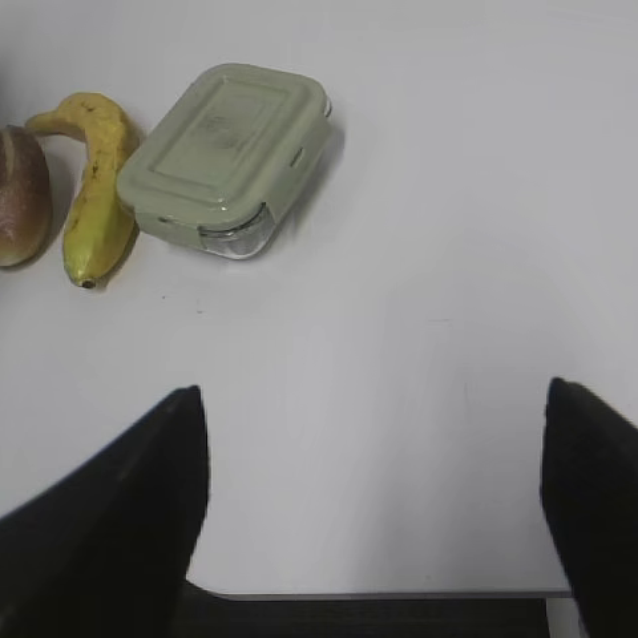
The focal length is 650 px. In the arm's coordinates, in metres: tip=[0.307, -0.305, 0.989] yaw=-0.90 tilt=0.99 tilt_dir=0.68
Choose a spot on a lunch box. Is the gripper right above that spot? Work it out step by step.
Lunch box: at (225, 153)
Where the gripper would land: (370, 607)
Gap right in the picture: about -0.089 m
Gap up in the picture: about 0.255 m
Picture right, in the arm's axes = (cos(yaw), sin(yaw)) = (cos(-0.90), sin(-0.90)) = (0.622, -0.783)
Picture up, in the arm's axes = (-sin(yaw), cos(yaw)) = (0.783, 0.622)
Move = gap right * picture right + gap up * picture up = -0.089 * (0.622, -0.783) + 0.255 * (0.783, 0.622) = (0.144, 0.228) m
Target = tip + move = (0.307, -0.305) + (0.144, 0.228) = (0.451, -0.077) m
Distance to move = sqrt(0.144^2 + 0.228^2) = 0.270 m
Lined up (within 0.02 m)? 0.270 >= 0.02, so no
